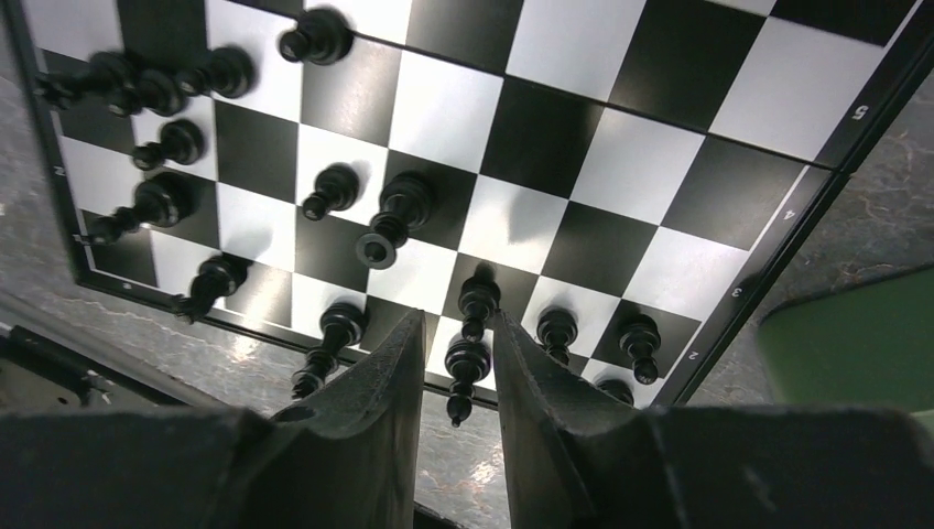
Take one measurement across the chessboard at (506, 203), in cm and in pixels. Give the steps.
Actual span ≈ 29.0 cm
Endpoints: (57, 203), (829, 203)
Apparent span = 829 - 57 = 772 px
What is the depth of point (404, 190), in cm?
16.1
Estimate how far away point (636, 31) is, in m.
0.131
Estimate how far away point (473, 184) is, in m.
0.162
